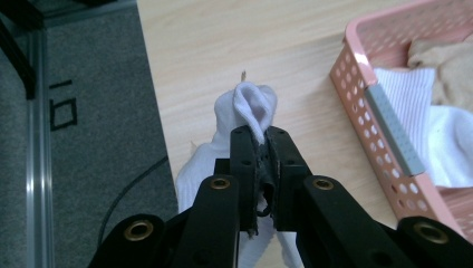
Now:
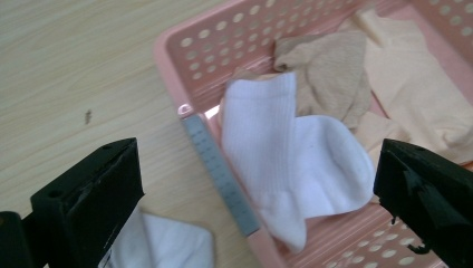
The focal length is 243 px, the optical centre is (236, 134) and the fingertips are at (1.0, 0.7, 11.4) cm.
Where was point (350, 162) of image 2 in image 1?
out of view
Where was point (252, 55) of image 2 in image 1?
[388, 50]
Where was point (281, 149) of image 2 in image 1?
[415, 128]
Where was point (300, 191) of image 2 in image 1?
[430, 162]
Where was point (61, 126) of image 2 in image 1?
[222, 80]
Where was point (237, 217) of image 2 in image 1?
[408, 160]
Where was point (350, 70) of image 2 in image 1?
out of view
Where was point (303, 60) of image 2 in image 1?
[438, 61]
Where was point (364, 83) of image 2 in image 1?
out of view
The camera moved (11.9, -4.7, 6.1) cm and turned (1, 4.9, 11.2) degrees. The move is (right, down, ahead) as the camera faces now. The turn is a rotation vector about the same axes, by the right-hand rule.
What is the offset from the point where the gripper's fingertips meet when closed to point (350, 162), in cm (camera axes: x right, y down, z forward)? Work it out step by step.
In image 1: out of view, so can't triangulate
Depth by eye ≈ 18.5 cm
Right of the camera = (x - centre x) · depth / focal length = (350 - 236) · 18.5 / 243 = 8.7 cm
Down from the camera = (y - centre y) · depth / focal length = (162 - 134) · 18.5 / 243 = 2.1 cm
From the fingertips = (right, down, depth) - fingertips = (8.7, 2.1, 18.5) - (1.0, 0.7, 11.4) = (7.7, 1.4, 7.1) cm
Between the fingers? no
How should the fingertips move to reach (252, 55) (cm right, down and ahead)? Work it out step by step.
In image 1: (388, 50)
Lens distortion: small
With the camera's turn undone = (388, 50) rotated by (-1, -4.9, -11.2) degrees = (342, 34)
Shift in x = 342 - 252 = 90 px
Pixels from centre = 342 - 236 = 106 px
Depth = (focal length · move right - pixels from centre · move ahead) / shift = (243 · 11.9 - 106 · 6.1) / 90 = (2891.7 - 646.6) / 90 = 2245.1 / 90 = 24.9 cm
Right of the camera = (x - centre x) · depth / focal length = (252 - 236) · 24.9 / 243 = 1.6 cm
Down from the camera = (y - centre y) · depth / focal length = (55 - 134) · 24.9 / 243 = -8.1 cm
From the fingertips = (right, down, depth) - fingertips = (1.6, -8.1, 24.9) - (1.0, 0.7, 11.4) = (0.6, -8.8, 13.5) cm
Between the fingers? no
